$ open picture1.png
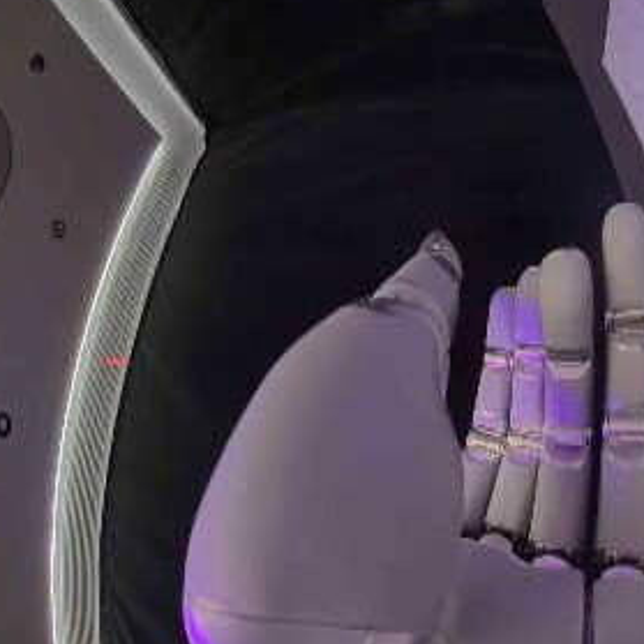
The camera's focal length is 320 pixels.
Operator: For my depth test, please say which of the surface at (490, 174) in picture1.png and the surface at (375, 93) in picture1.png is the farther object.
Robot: The surface at (375, 93) in picture1.png.
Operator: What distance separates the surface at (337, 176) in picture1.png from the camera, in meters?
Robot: 0.902 metres.
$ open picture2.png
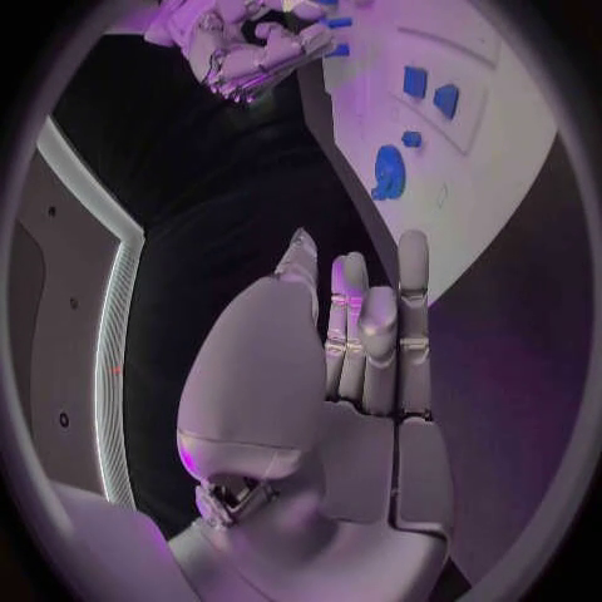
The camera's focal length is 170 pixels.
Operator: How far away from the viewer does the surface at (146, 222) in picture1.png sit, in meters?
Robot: 1.457 metres.
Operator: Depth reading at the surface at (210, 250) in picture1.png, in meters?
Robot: 1.193 metres.
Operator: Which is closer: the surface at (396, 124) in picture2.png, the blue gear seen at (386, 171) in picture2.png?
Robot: The surface at (396, 124) in picture2.png.
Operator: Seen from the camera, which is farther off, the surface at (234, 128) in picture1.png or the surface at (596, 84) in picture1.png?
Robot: The surface at (234, 128) in picture1.png.
